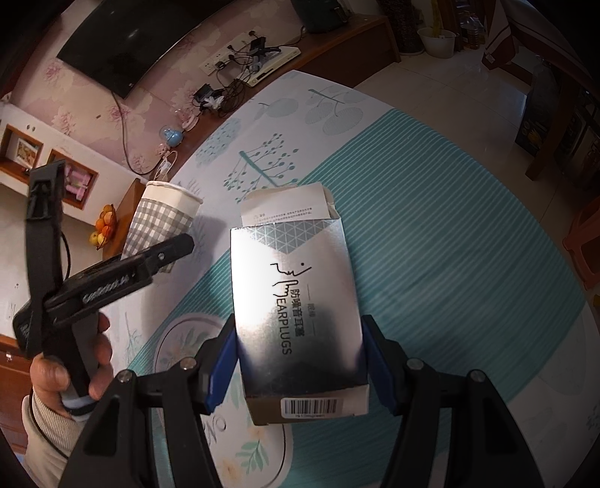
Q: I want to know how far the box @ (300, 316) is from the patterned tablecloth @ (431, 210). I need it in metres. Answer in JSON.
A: {"value_m": 0.108}
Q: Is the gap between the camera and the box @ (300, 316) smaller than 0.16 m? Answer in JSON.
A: {"value": true}
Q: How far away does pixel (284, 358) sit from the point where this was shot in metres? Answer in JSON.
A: {"value_m": 0.099}
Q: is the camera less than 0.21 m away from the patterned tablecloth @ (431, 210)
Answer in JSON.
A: {"value": true}
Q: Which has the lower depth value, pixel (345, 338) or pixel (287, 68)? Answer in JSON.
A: {"value": "pixel (345, 338)"}
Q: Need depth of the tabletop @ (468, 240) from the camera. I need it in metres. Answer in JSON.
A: {"value_m": 0.116}
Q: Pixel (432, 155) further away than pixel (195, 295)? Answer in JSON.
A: {"value": false}
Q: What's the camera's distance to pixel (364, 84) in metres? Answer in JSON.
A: {"value_m": 1.043}
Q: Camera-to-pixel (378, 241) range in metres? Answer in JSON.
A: {"value_m": 0.145}
